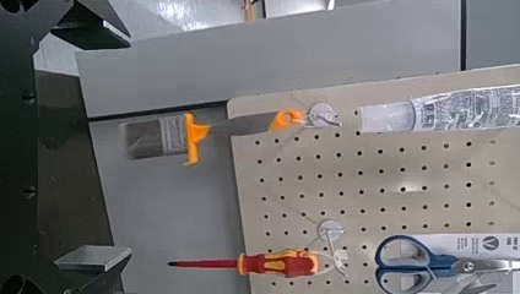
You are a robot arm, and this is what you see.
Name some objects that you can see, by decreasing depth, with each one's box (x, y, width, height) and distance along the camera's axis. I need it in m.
white plastic hook: [318, 219, 30, 58]; 0.401 m
beige pegboard: [228, 66, 292, 228]; 0.383 m
white plastic hook: [302, 103, 40, 24]; 0.373 m
orange and gray brush: [121, 109, 183, 56]; 0.334 m
red and yellow screwdriver: [168, 249, 151, 29]; 0.325 m
blue handled scissors: [375, 235, 145, 59]; 0.298 m
clear plastic tube: [359, 85, 161, 47]; 0.257 m

